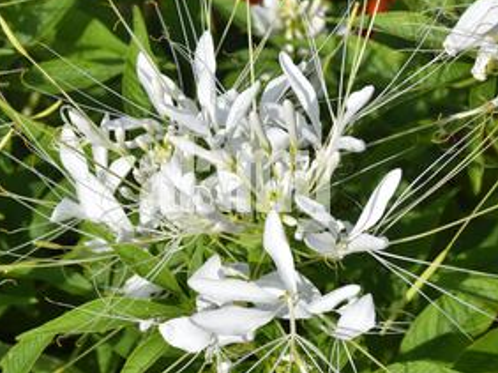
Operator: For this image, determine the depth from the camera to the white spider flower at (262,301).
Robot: 53.6 cm
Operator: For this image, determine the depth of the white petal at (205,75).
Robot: 57.5 cm
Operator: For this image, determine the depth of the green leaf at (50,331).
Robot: 56.8 cm
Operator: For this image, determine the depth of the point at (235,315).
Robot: 53.2 cm
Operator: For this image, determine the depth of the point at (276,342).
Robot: 56.1 cm
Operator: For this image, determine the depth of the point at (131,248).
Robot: 56.0 cm
